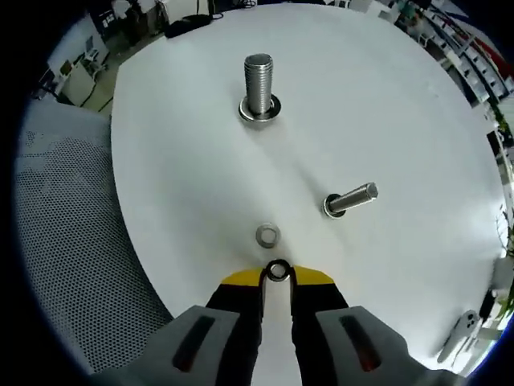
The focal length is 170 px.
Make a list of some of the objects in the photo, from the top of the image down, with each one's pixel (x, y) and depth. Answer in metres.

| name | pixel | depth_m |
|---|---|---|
| silver metal bolt | [259, 104] | 0.122 |
| metal washer | [244, 111] | 0.133 |
| silver metal bolt | [335, 206] | 0.116 |
| metal washer | [331, 214] | 0.126 |
| metal washer | [260, 230] | 0.128 |
| metal washer | [283, 262] | 0.121 |

